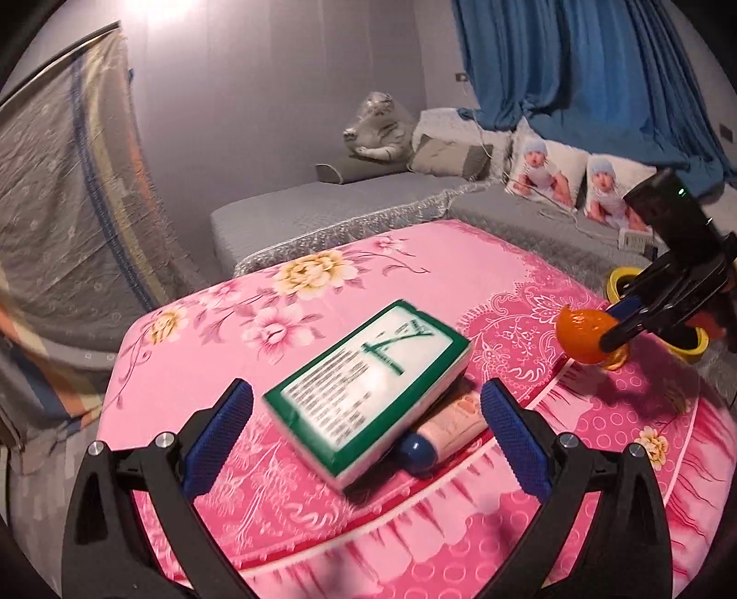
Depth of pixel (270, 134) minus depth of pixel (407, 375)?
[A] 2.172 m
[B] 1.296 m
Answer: [B]
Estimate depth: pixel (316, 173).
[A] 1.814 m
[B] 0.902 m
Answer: [A]
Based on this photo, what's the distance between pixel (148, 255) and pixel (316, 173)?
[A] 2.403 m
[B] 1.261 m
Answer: [B]
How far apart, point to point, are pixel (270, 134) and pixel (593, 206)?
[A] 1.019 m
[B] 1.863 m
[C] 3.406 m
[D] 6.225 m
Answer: [B]
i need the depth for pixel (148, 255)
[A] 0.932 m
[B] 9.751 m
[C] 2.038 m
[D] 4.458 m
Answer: [A]
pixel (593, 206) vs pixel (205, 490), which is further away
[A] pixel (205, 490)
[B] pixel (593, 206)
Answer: [B]
